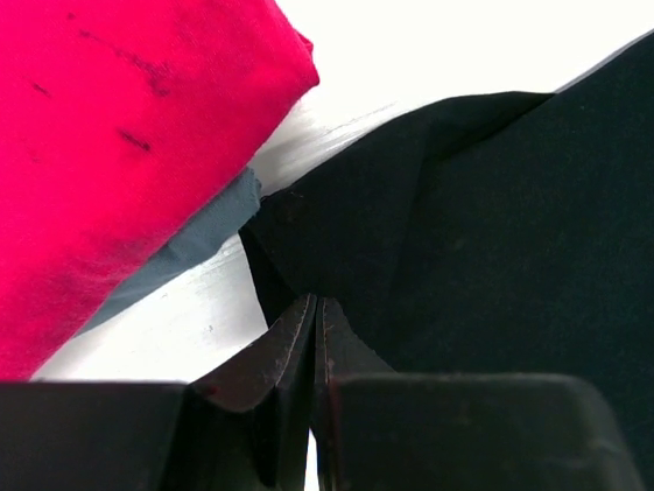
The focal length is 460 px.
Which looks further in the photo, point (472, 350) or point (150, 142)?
point (472, 350)

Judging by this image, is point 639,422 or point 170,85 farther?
point 639,422

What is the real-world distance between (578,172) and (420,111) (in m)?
0.073

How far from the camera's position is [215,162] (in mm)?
113

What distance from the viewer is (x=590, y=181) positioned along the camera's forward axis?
19.0 centimetres

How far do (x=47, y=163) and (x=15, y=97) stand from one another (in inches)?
0.53

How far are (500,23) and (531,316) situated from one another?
123 mm

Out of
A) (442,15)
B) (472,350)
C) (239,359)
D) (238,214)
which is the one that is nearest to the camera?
(239,359)

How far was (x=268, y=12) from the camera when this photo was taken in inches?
4.36

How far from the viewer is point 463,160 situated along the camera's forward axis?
181 mm

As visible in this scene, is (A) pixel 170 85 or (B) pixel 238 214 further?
(B) pixel 238 214

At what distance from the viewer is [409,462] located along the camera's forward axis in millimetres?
31

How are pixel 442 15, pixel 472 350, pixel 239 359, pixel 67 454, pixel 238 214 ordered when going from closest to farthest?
pixel 67 454
pixel 239 359
pixel 238 214
pixel 442 15
pixel 472 350

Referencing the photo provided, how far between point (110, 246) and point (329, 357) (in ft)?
0.189

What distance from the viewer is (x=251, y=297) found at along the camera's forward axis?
0.191 m

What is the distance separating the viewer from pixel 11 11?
0.287 ft

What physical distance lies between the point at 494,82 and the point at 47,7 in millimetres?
155

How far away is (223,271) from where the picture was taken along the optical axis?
0.188 m

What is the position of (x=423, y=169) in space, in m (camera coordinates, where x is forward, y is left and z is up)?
(0.180, -0.038, 0.030)

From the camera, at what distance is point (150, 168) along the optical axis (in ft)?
0.338

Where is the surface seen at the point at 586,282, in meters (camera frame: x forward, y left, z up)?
(0.200, -0.116, -0.017)

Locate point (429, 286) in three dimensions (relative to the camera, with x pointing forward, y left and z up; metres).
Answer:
(0.190, -0.043, -0.017)

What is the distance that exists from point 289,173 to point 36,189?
0.326 ft
